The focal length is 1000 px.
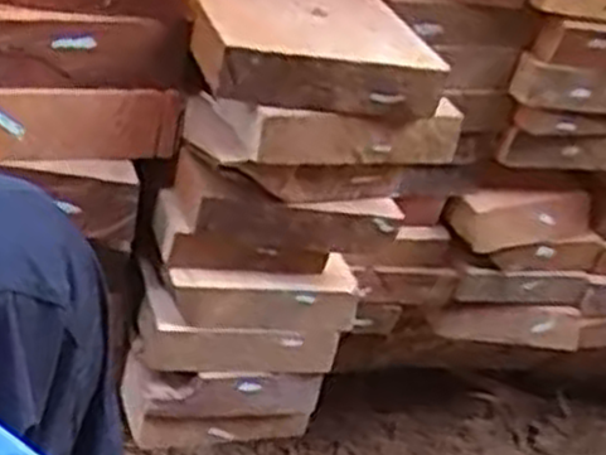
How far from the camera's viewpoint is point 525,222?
0.80 metres

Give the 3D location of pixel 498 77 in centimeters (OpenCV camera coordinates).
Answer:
(13.5, -10.4, 73.7)

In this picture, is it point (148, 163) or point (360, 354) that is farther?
point (360, 354)

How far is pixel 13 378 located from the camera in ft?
1.13

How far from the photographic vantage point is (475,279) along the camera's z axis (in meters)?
0.82

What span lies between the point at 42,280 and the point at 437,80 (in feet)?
0.89

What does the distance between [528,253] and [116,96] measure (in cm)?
38.8

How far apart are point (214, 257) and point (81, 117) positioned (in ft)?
0.39

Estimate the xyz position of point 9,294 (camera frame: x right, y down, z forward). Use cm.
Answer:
(-10.4, 2.3, 34.4)

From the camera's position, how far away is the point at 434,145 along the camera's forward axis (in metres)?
0.59

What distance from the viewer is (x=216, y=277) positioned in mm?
601

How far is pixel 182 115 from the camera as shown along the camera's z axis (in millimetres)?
602

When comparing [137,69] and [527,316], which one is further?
[527,316]

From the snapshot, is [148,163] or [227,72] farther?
[148,163]

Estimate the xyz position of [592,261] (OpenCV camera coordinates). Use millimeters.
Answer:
(239, 30, 869)

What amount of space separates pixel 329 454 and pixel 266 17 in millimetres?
550

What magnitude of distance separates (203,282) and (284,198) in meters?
0.07

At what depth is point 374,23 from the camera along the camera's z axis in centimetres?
60.0

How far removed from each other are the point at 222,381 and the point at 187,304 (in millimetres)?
57

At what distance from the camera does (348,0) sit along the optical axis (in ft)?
2.04

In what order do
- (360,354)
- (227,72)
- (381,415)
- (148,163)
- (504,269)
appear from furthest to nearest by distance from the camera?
(381,415) > (360,354) > (504,269) > (148,163) > (227,72)

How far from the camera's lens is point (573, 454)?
1.09 m

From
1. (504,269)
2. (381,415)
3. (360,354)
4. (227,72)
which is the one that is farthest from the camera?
(381,415)
